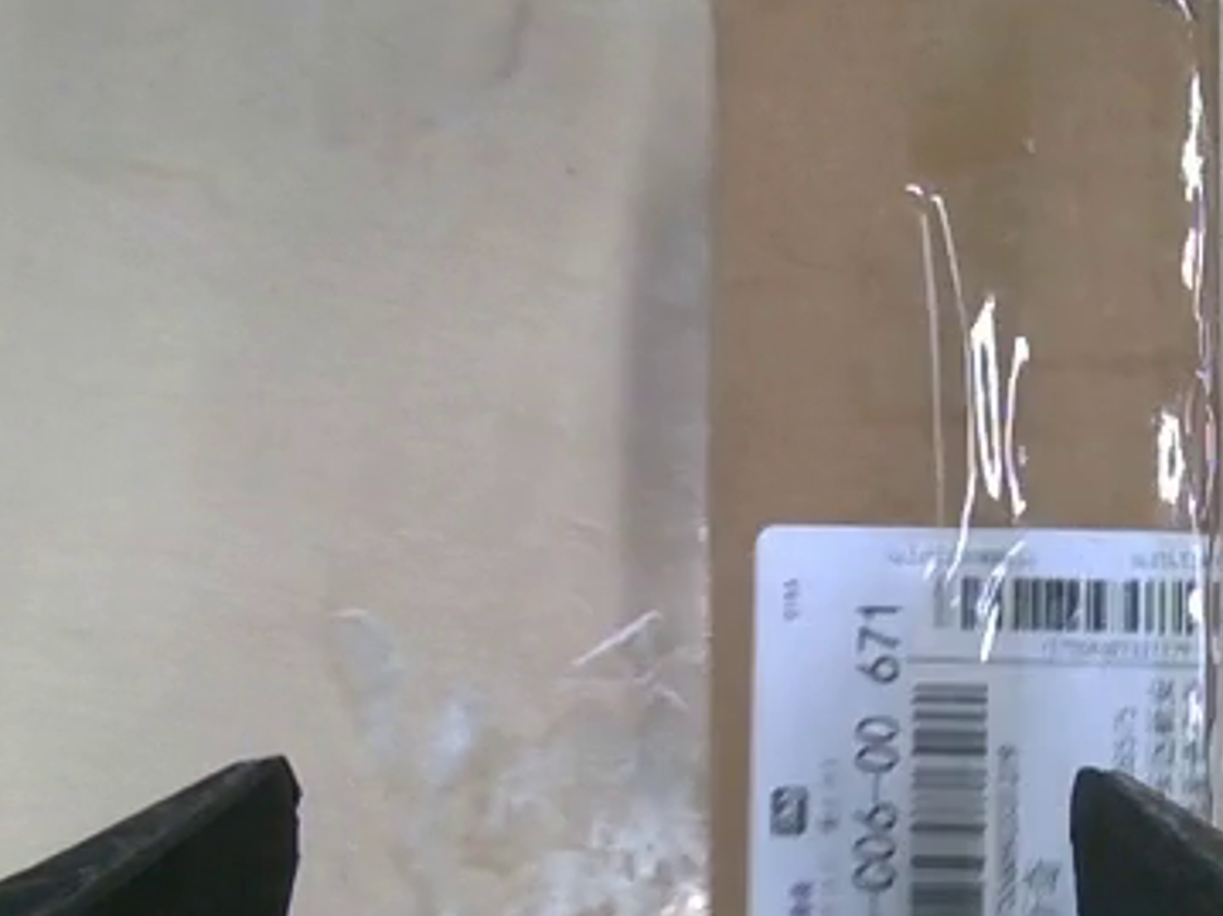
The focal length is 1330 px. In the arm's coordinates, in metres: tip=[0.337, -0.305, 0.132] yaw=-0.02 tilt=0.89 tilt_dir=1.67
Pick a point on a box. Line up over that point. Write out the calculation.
Box: pixel (969, 161)
Going straight down, the gripper lands at: (735, 761)
Error right in the picture ≈ 0.034 m
Error up in the picture ≈ 0.086 m
Picture right, in the arm's axes = (cos(yaw), sin(yaw)) = (cos(-0.02), sin(-0.02)) = (1.000, -0.020)
Picture up, in the arm's axes = (-sin(yaw), cos(yaw)) = (0.020, 1.000)
Move = error right × picture right + error up × picture up = 0.034 × (1.000, -0.020) + 0.086 × (0.020, 1.000) = (0.036, 0.085) m
Goal = tip + move = (0.337, -0.305) + (0.036, 0.085) = (0.373, -0.220) m
Length of the move = √(0.036² + 0.085²) = 0.092 m
Lined up already (within 0.02 m)? 0.092 ≥ 0.02, so no
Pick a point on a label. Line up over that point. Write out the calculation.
Label: pixel (945, 672)
Going straight down, the gripper lands at: (735, 761)
Error right in the picture ≈ 0.031 m
Error up in the picture ≈ 0.013 m
Picture right, in the arm's axes = (cos(yaw), sin(yaw)) = (cos(-0.02), sin(-0.02)) = (1.000, -0.020)
Picture up, in the arm's axes = (-sin(yaw), cos(yaw)) = (0.020, 1.000)
Move = error right × picture right + error up × picture up = 0.031 × (1.000, -0.020) + 0.013 × (0.020, 1.000) = (0.031, 0.012) m
Goal = tip + move = (0.337, -0.305) + (0.031, 0.012) = (0.368, -0.293) m
Length of the move = √(0.031² + 0.012²) = 0.033 m
Lined up already (within 0.02 m)? 0.033 ≥ 0.02, so no
